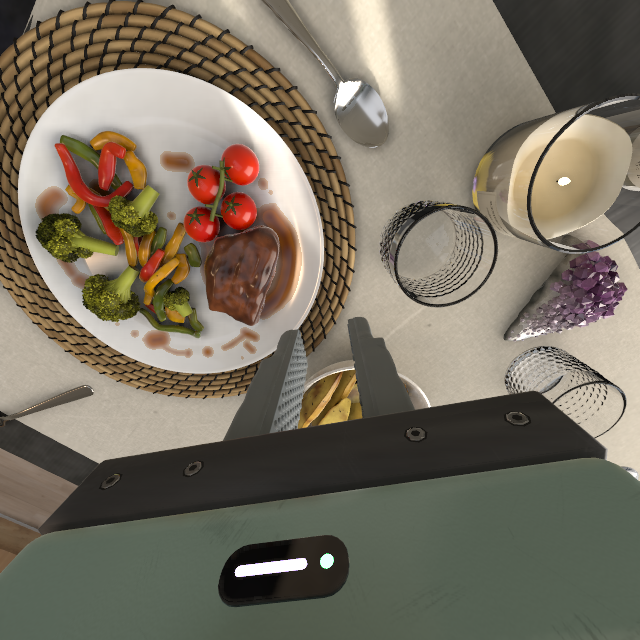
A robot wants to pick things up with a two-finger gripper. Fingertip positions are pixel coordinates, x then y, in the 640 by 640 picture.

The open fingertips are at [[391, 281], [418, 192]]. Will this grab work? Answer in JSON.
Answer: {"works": true}

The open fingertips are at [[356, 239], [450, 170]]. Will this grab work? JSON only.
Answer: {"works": false, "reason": "slips"}

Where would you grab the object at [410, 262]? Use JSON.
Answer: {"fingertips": [[391, 279], [444, 200]]}

